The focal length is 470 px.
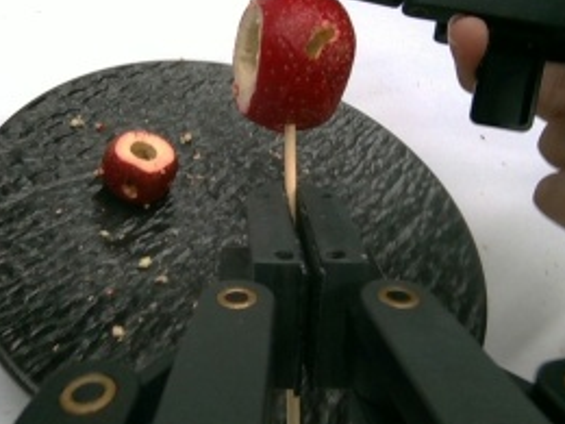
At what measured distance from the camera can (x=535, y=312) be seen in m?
0.231

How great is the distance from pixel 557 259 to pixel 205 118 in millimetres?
200

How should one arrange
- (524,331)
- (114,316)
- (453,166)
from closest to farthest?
(114,316), (524,331), (453,166)

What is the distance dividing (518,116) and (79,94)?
0.181 m

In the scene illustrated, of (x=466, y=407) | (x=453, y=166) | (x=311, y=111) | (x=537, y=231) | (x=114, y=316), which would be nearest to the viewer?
(x=466, y=407)

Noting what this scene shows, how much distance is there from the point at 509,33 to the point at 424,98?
0.206 metres

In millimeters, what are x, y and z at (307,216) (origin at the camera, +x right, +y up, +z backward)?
(5, -1, -91)

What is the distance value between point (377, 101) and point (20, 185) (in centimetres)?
23.6

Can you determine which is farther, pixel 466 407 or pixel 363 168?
pixel 363 168

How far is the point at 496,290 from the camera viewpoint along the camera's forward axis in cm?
23.3

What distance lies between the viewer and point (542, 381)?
61mm

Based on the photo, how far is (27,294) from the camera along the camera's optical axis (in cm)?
14.4

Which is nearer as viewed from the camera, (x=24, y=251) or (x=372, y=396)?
(x=372, y=396)

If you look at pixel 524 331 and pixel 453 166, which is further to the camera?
pixel 453 166

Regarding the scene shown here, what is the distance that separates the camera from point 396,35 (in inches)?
16.35

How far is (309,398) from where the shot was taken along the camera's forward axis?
0.470 ft

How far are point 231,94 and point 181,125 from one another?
0.125 feet

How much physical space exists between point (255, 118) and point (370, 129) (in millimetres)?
170

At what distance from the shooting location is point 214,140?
23.3 cm

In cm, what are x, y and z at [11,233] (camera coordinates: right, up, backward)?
(-9.4, -0.8, -15.6)

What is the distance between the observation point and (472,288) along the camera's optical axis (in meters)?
0.199

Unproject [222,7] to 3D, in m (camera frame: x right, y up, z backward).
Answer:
(-0.047, 0.161, -0.363)

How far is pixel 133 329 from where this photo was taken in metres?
0.153
